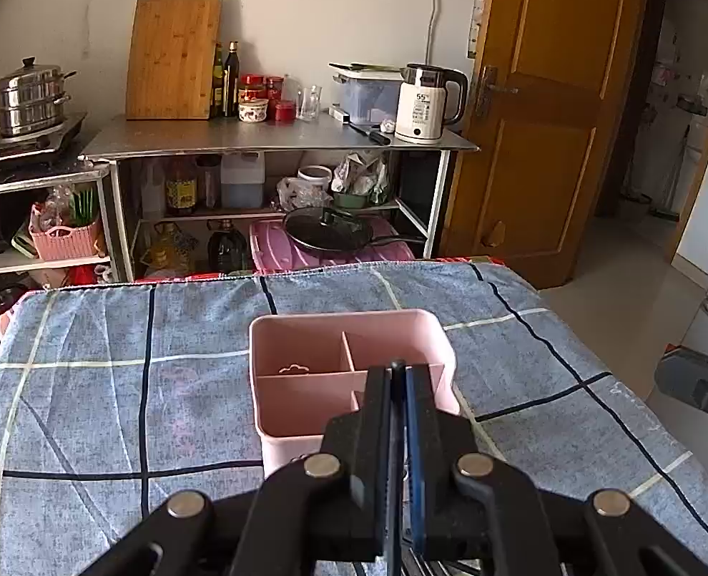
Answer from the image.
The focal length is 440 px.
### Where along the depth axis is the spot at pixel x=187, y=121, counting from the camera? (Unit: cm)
134.1 centimeters

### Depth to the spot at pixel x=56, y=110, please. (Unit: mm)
1023 millimeters

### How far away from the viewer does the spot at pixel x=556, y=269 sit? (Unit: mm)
1974 millimeters

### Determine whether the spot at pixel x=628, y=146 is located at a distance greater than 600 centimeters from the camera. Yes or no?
no

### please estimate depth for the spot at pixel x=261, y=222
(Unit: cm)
159.1 centimeters

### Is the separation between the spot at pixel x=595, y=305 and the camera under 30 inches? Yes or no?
no

